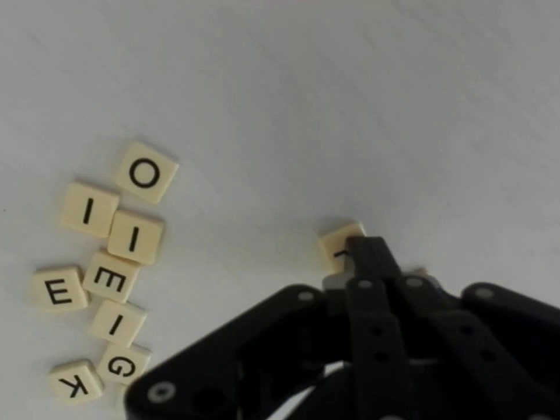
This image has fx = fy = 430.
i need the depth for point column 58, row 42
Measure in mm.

146

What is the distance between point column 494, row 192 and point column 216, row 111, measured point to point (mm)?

111

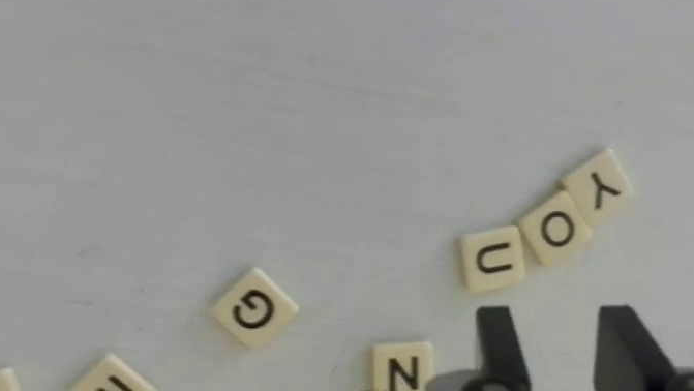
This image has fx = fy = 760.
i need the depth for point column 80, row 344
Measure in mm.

219

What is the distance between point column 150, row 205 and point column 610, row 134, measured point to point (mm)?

139

